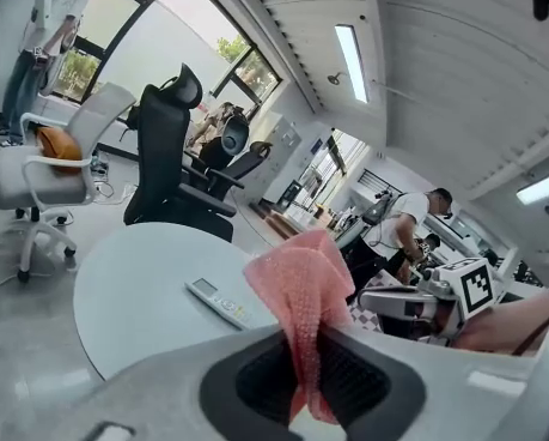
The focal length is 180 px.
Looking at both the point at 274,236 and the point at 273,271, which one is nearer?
the point at 273,271

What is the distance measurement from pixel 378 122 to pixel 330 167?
4.763 feet

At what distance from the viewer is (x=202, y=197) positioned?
66.6 cm

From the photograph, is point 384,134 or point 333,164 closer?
point 384,134

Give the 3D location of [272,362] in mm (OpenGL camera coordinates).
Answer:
(-4, -69, -74)

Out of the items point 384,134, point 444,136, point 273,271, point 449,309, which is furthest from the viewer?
point 384,134

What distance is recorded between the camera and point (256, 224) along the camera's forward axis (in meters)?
3.27

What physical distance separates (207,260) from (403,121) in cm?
333.7

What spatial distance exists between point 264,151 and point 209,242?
1253 mm

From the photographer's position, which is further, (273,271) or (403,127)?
(403,127)

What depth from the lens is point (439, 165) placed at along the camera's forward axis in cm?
237.4

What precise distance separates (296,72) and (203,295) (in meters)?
4.01

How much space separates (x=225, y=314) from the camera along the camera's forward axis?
31.7 centimetres

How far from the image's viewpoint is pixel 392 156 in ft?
10.21

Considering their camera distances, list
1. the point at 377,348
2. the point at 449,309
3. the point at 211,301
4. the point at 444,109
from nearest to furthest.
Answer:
the point at 377,348 < the point at 449,309 < the point at 211,301 < the point at 444,109

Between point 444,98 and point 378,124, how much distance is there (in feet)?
5.30

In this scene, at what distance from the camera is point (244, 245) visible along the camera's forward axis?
2396 mm

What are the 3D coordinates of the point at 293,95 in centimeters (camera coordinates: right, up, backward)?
(31.3, 259.1, -336.5)

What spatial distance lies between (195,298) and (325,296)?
0.32 metres

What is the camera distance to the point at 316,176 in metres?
4.15

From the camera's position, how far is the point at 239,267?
514 mm

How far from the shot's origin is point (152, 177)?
2.516 feet

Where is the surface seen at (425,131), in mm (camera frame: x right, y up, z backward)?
(2239, 1444, -2060)
